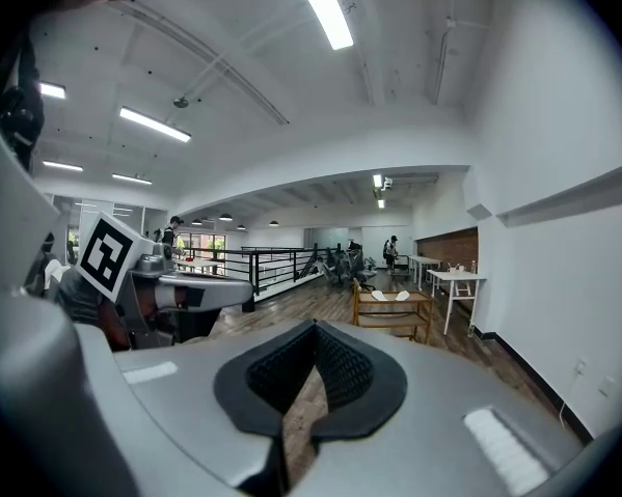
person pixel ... (390,247)
